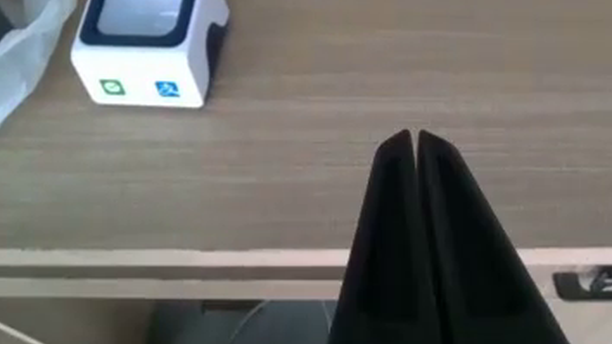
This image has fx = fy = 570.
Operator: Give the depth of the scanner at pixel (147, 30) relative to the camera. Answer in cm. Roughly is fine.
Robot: Around 42 cm
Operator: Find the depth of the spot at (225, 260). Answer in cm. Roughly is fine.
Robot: Around 38 cm
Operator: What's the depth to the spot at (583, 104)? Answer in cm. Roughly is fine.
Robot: Around 41 cm
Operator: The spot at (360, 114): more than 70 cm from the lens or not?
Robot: Nope
